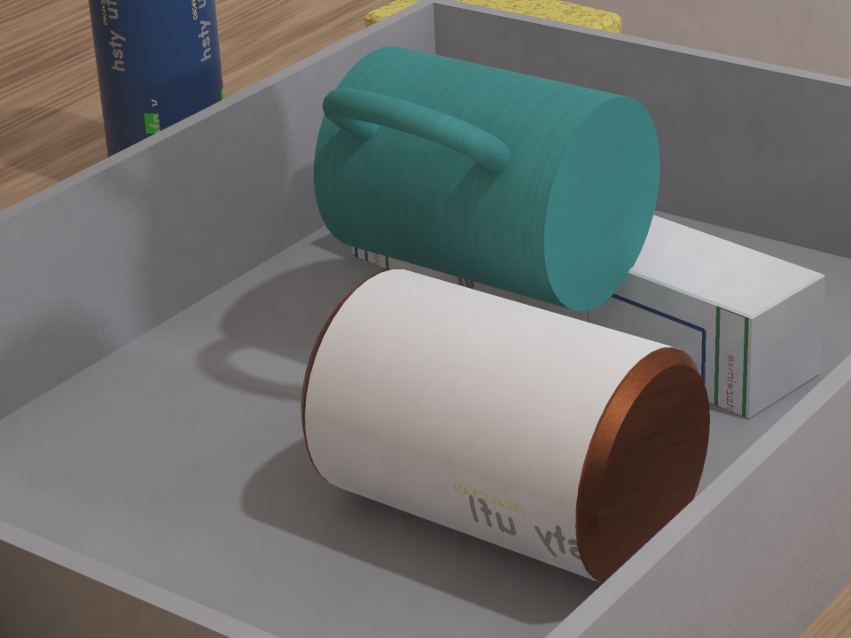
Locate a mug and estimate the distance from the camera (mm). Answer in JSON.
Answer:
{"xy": [488, 175], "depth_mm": 699}

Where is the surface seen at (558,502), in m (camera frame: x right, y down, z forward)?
(0.038, 0.053, 0.611)

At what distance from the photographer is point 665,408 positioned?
2.060 feet

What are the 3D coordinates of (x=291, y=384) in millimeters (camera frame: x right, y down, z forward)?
(-49, 24, 764)

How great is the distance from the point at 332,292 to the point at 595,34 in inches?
6.07

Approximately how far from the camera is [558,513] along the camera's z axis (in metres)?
0.61

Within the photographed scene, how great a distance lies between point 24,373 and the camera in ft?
2.48

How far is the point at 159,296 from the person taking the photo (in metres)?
0.81

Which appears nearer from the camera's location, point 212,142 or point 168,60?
point 212,142

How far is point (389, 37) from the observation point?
0.89 m

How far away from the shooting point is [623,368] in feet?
2.02

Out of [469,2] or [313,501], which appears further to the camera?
[469,2]

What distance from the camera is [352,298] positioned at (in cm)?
66.4

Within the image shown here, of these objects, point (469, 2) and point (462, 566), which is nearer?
point (462, 566)

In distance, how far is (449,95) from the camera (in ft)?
2.36

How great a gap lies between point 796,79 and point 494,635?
0.29 m

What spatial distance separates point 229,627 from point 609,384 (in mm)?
151

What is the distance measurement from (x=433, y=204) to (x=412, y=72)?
52 mm
